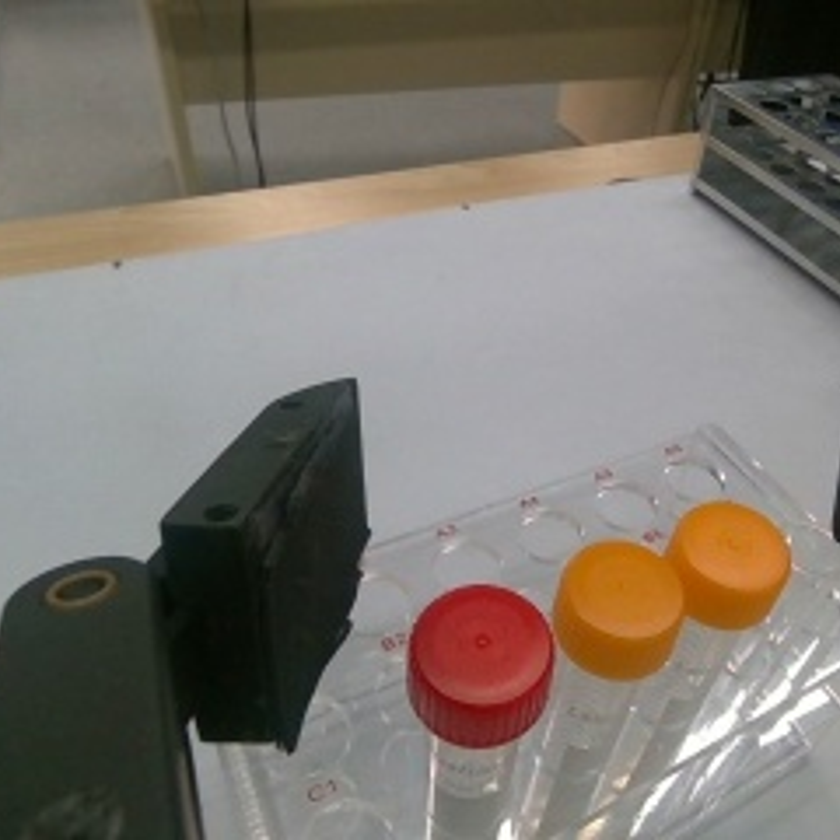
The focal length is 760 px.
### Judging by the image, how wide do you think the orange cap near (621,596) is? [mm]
~20 mm

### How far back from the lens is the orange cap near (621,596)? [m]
~0.121 m

